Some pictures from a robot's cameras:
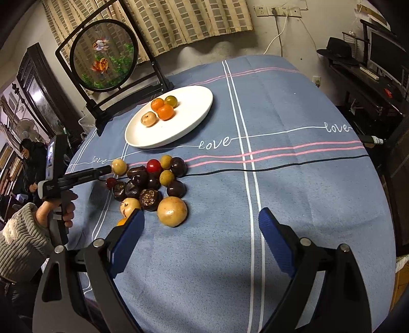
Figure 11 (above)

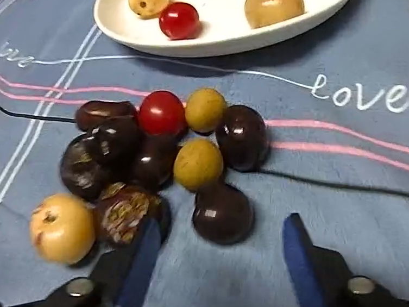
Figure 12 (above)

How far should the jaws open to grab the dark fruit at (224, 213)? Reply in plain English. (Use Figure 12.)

The dark fruit at (224, 213) measures 3.2 centimetres across.

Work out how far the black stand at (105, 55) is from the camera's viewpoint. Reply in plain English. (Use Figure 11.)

The camera depth at the black stand at (105, 55) is 37.0 centimetres.

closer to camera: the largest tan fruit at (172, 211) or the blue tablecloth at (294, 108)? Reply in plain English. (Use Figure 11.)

Comparing the largest tan fruit at (172, 211) with the blue tablecloth at (294, 108), the nearer to the camera is the largest tan fruit.

